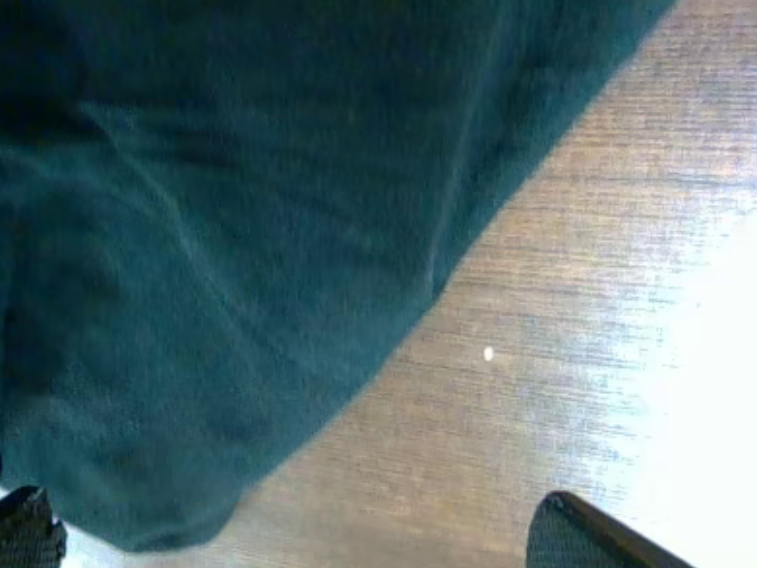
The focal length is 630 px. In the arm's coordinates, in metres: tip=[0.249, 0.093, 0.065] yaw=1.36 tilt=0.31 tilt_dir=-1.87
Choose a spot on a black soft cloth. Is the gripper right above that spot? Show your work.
Black soft cloth: at (163, 156)
Where the gripper would land: (371, 344)
Error right in the picture ≈ -0.053 m
Error up in the picture ≈ 0.040 m
Picture right, in the arm's axes = (cos(yaw), sin(yaw)) = (cos(1.36), sin(1.36)) = (0.209, 0.978)
Picture up, in the arm's axes = (-sin(yaw), cos(yaw)) = (-0.978, 0.209)
Move = error right · picture right + error up · picture up = -0.053 · (0.209, 0.978) + 0.040 · (-0.978, 0.209) = (-0.050, -0.043) m
Target = tip + move = (0.249, 0.093) + (-0.050, -0.043) = (0.199, 0.050) m
Distance to move = √((-0.050)² + (-0.043)²) = 0.066 m
Lined up (within 0.02 m)? 0.066 ≥ 0.02, so no
